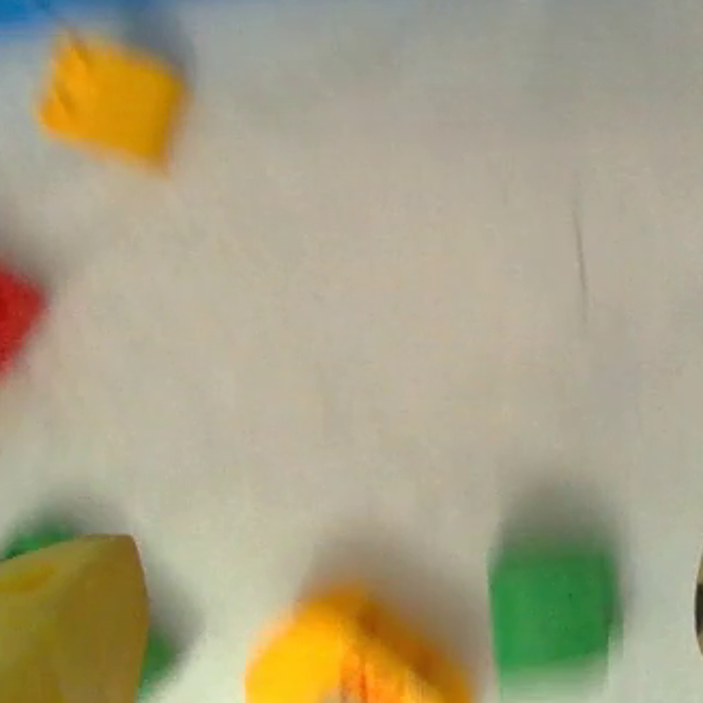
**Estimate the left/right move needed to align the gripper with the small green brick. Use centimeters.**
3.6 centimeters right or so.

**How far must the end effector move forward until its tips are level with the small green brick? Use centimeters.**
8.9 centimeters from the fingertips.

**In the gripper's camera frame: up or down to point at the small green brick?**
Camera frame says down.

